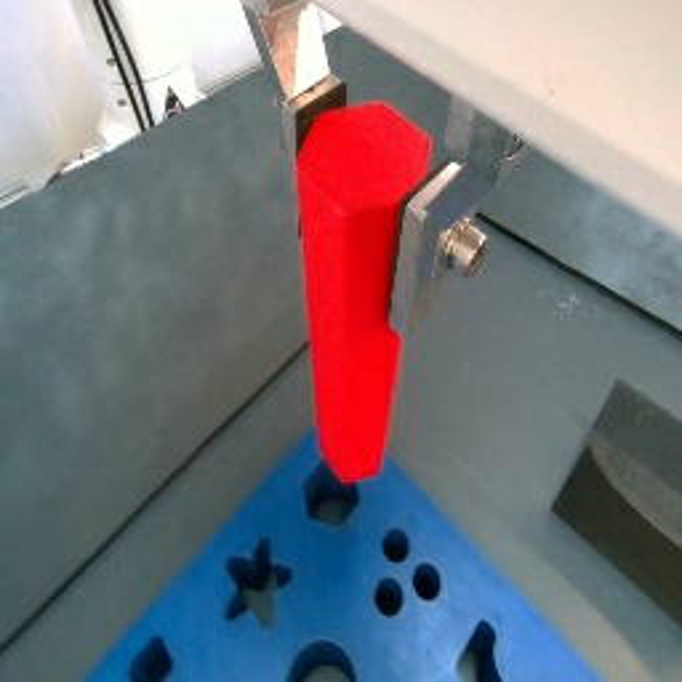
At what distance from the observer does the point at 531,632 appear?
0.254 meters

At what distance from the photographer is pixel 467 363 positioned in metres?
0.429

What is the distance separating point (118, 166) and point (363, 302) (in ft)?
1.020

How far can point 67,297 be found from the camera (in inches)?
13.10

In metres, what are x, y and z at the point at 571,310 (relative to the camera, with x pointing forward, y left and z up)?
(0.462, -0.266, 0.028)

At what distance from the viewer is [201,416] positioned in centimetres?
38.4

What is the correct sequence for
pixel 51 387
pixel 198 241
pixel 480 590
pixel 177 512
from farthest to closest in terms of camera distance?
pixel 198 241, pixel 177 512, pixel 51 387, pixel 480 590

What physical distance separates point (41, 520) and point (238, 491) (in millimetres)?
149

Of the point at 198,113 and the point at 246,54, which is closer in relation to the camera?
the point at 198,113

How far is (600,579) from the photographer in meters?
0.315

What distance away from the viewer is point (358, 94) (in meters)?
0.485

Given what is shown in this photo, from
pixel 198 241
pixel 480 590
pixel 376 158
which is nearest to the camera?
pixel 376 158

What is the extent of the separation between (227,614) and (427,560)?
13.4cm

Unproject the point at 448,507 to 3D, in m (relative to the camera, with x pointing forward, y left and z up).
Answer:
(0.350, -0.098, -0.103)

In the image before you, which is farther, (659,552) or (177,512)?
(177,512)

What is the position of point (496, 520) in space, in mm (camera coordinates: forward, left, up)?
(342, -135, -110)

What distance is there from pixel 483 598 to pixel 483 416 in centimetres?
15.5

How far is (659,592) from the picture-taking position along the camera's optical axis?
0.981 feet

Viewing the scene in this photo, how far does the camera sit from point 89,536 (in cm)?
33.4

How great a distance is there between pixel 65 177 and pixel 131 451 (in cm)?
17.7

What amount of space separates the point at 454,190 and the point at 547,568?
0.984 ft

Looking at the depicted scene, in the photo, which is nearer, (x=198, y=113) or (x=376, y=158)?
(x=376, y=158)

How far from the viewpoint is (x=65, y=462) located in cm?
32.8
